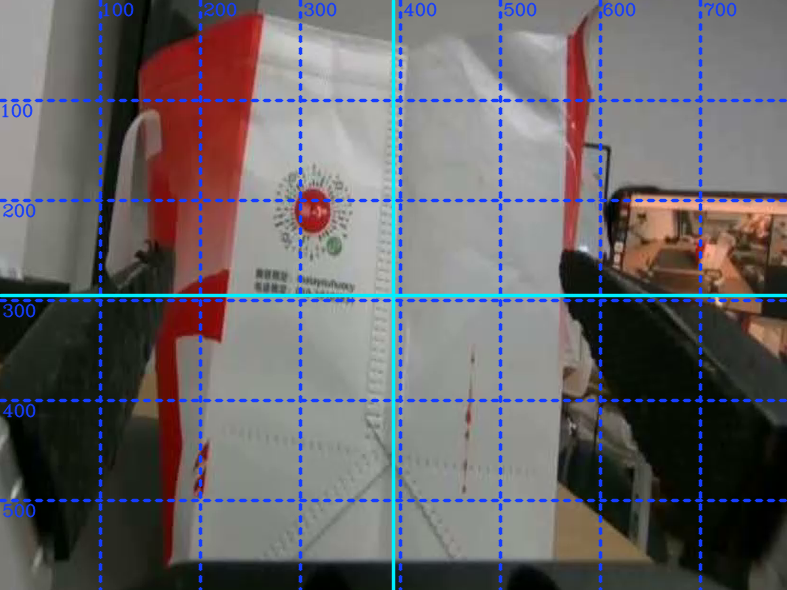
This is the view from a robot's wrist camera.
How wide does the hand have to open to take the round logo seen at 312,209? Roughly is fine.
From the image, the width of the round logo seen at 312,209 is estimated at 2 inches.
